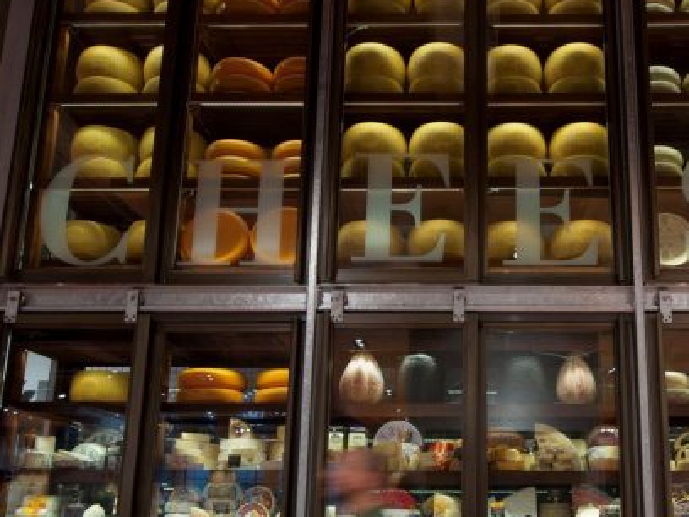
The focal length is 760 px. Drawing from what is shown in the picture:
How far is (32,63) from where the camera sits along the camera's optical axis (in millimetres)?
5447

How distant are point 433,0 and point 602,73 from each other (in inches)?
49.6

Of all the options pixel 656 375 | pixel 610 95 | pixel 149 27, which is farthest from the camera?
pixel 149 27

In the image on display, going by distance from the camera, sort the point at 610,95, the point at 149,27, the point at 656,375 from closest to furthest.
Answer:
the point at 656,375
the point at 610,95
the point at 149,27

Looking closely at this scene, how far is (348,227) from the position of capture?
485 centimetres

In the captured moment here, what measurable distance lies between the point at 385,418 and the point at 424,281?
837 mm

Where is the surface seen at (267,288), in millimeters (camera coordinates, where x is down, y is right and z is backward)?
(191, -423, -4633)

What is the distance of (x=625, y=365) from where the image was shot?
410 cm

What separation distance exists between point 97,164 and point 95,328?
1113 mm

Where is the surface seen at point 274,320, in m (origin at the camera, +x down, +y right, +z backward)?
(0.38, -0.38, -4.58)

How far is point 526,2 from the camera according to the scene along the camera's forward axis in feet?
17.3

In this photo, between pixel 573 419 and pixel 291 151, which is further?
pixel 291 151

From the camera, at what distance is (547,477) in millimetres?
4092

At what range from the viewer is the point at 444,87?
16.7ft

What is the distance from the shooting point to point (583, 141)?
478cm

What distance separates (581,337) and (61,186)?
3.37 m

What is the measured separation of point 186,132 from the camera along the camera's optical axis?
5225mm

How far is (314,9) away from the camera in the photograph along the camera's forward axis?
5301mm

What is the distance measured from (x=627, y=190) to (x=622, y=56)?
91 centimetres

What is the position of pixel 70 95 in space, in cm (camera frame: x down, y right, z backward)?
(-101, -171, -547)

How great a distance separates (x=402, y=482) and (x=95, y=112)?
10.6ft

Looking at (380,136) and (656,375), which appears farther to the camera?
(380,136)

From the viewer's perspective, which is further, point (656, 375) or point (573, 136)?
point (573, 136)
